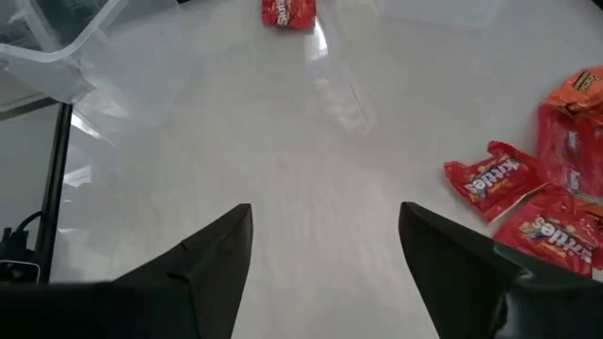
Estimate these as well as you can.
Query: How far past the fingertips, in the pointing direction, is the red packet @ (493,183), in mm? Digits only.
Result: 166
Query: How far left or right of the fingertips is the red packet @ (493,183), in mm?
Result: 170 to the right
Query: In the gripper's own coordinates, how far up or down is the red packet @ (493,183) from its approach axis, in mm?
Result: 57 down
